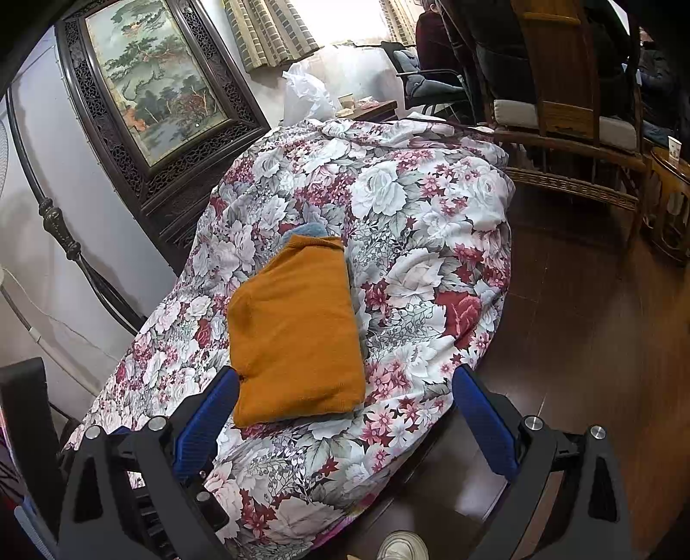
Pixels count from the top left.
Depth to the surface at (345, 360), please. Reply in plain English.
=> The depth is 27.3 cm.
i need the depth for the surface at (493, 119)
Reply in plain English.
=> Estimated at 60.2 cm.
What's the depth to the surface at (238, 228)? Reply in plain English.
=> 65.0 cm from the camera.
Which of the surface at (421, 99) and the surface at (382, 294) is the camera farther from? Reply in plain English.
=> The surface at (421, 99), it's more distant.
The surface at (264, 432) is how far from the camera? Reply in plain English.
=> I'd estimate 30.1 cm.
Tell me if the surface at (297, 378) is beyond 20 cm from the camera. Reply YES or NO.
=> YES
